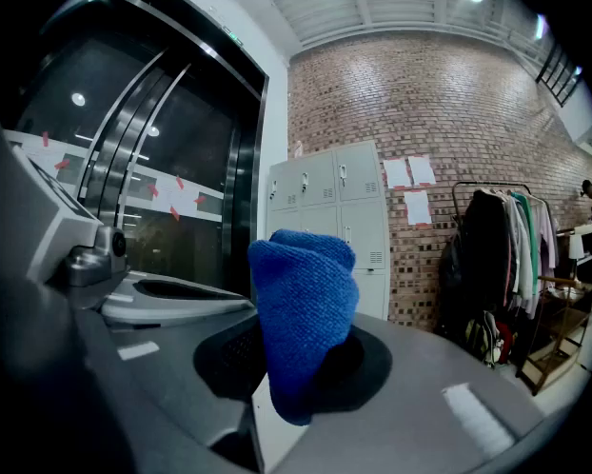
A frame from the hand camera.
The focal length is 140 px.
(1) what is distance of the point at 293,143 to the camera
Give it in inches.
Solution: 65.1 inches
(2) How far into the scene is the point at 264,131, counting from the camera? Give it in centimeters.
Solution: 121.0 centimeters
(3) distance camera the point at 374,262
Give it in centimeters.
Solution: 80.2 centimeters
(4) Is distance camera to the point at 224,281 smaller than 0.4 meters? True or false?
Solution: false
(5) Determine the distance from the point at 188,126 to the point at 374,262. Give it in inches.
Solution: 63.7 inches
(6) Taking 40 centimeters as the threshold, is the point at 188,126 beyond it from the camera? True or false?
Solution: true
